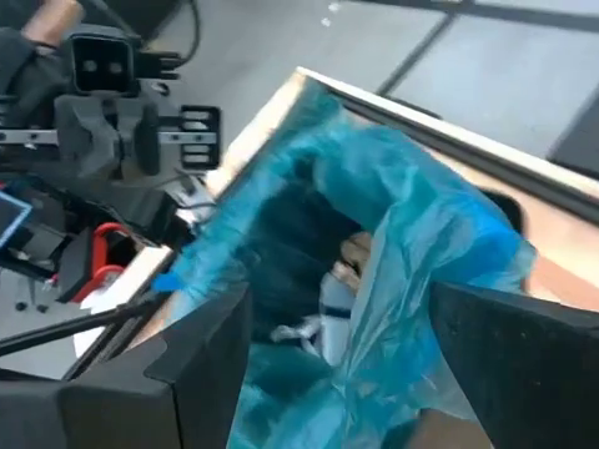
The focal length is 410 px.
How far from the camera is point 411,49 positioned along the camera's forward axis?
1.90 meters

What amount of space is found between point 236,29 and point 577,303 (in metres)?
3.44

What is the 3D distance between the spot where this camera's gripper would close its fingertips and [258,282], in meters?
0.24

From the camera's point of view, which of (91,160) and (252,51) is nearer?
(91,160)

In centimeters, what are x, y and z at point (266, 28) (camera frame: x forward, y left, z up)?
(295.9, 24.3, 144.3)

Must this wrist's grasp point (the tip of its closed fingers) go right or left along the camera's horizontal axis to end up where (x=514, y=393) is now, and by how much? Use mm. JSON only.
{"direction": "right", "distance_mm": 27}

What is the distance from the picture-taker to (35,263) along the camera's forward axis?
258.1 cm

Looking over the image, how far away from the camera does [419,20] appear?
6.455 ft

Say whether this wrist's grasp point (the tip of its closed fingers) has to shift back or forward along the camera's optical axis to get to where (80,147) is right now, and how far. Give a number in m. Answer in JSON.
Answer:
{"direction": "forward", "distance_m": 0.185}

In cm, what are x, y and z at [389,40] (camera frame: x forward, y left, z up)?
(202.6, -45.7, 92.8)

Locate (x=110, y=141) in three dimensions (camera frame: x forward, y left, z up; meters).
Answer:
(0.264, 0.124, 0.054)

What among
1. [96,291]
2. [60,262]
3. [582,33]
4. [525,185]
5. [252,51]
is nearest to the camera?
[525,185]

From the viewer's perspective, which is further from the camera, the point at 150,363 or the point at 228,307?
the point at 228,307

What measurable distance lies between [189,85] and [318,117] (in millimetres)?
2924

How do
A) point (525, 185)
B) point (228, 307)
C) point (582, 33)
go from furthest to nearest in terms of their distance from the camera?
point (582, 33) → point (525, 185) → point (228, 307)

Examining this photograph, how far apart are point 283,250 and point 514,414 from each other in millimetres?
284

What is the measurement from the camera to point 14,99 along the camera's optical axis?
28.9cm

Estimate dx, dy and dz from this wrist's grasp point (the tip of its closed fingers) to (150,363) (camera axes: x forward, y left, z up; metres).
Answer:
(-0.047, 0.034, -0.002)

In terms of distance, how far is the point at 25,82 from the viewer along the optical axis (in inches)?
13.47

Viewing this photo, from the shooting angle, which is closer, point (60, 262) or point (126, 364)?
point (126, 364)

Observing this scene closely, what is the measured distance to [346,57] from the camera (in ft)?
7.16

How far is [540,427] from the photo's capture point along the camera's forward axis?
0.211 feet

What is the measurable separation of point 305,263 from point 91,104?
0.21 m

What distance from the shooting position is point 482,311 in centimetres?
8.2

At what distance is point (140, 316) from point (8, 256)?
2.30m

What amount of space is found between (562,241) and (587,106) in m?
0.39

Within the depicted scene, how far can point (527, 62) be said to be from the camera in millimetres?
1481
